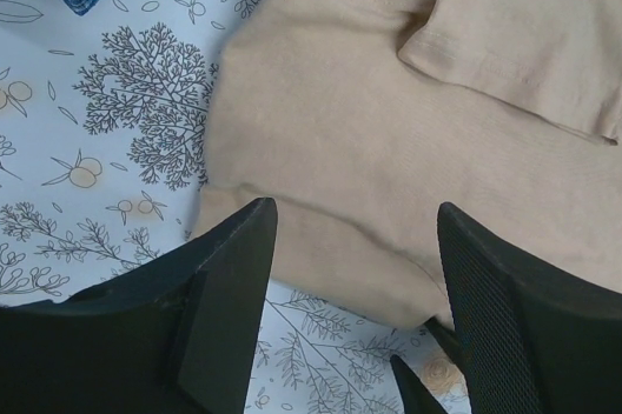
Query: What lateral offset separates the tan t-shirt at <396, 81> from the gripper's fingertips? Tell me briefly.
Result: From here, 2.2 cm right.
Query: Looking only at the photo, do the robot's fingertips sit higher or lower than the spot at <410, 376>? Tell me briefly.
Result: The robot's fingertips are higher in the photo.
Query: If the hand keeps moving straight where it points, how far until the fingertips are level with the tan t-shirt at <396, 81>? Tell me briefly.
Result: 10.8 cm forward.
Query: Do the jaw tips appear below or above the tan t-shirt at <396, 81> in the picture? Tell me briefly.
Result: In the picture, the jaw tips are below the tan t-shirt at <396, 81>.
